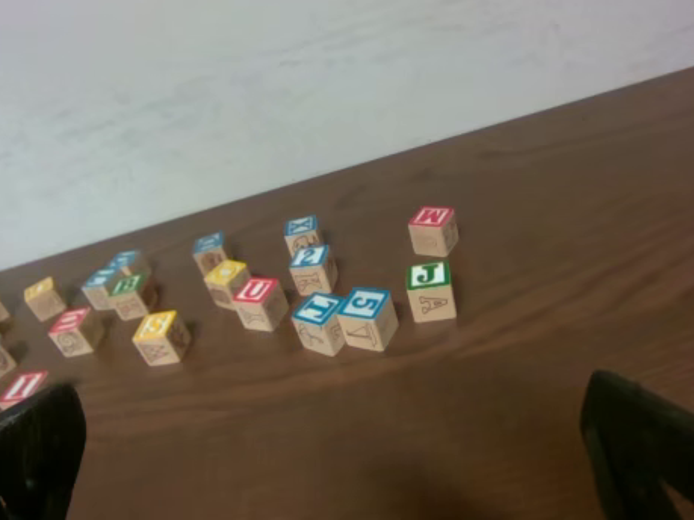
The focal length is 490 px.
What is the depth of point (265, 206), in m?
0.593
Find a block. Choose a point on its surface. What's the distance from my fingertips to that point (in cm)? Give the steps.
Where the fingertips would meet: pixel (322, 426), depth ≈ 9.5 cm
Block: pixel (434, 233), depth ≈ 39.8 cm
Ahead = object depth - fingertip depth = 39.8 - 9.5 = 30.3 cm
Right of the fingertips ≈ 9.0 cm
Down from the fingertips ≈ -4.5 cm
Total distance = √(ahead² + right² + down²) = √(30.3² + 9.0² + (-4.5)²) = 31.9 cm
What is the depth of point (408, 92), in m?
0.583
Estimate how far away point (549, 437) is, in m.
0.253
